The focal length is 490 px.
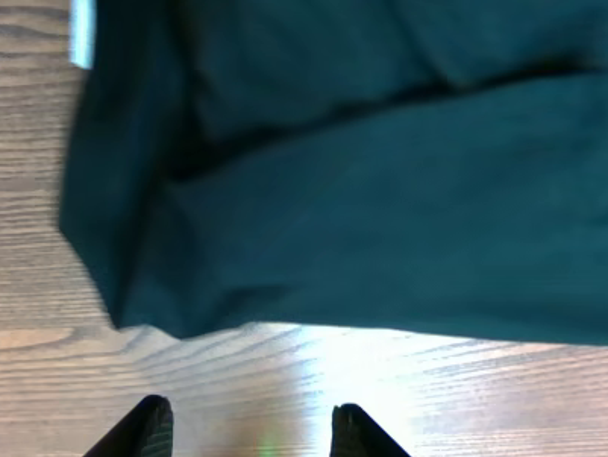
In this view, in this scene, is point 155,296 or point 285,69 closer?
point 285,69

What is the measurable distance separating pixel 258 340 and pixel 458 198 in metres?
0.126

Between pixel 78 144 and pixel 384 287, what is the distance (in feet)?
0.511

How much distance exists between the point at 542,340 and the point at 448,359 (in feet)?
0.167

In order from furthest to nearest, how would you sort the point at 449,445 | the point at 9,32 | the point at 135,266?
the point at 449,445 > the point at 135,266 > the point at 9,32

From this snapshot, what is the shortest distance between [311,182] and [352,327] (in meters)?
0.093

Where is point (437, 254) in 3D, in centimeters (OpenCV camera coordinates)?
(6.2, 1.2, 24.0)

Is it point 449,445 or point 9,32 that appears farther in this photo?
point 449,445

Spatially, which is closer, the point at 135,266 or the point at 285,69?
the point at 285,69

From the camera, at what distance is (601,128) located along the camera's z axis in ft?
0.689

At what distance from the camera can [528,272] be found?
252 mm

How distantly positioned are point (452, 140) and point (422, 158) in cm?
1.3

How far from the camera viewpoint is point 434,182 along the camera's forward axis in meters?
0.218

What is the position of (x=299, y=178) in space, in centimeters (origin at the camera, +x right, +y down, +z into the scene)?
(-0.2, -2.1, 21.0)

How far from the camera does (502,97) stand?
0.199 m

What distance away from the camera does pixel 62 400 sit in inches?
11.17

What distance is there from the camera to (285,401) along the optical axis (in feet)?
0.982

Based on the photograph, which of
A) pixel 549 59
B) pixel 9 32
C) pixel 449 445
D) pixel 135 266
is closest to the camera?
pixel 9 32

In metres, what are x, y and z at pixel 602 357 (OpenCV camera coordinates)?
(0.172, 0.075, 0.298)

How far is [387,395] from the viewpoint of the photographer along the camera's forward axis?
0.303m

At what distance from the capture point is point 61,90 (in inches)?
7.08

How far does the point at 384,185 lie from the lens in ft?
0.710

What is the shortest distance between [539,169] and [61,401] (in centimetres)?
28.7
